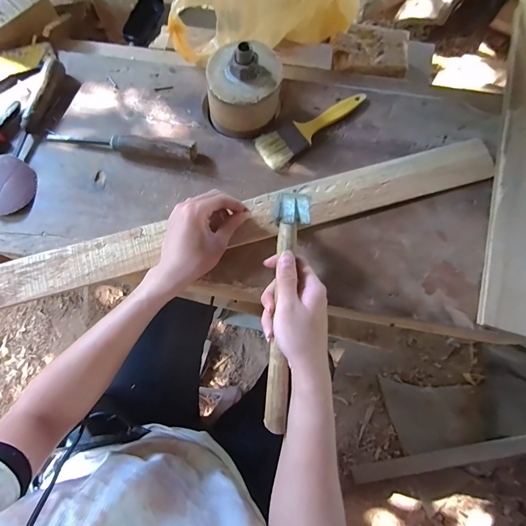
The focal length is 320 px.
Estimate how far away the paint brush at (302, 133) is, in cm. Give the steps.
Edge pixels: (263, 161), (365, 93)
True span across the view ≈ 18.0 cm
Span in pixels = sqrt((365 - 263)^2 + (161 - 93)^2) = 123 px
Depth = focal length * true span / span in pixels = 320 * 18.0 / 123 = 46.8 cm
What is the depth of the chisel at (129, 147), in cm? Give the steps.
Edge pixels: (47, 134), (197, 152)
True span across the view ≈ 22.4 cm
Span in pixels = sqrt((197 - 47)^2 + (152 - 134)^2) = 151 px
Depth = focal length * true span / span in pixels = 320 * 22.4 / 151 = 47.5 cm
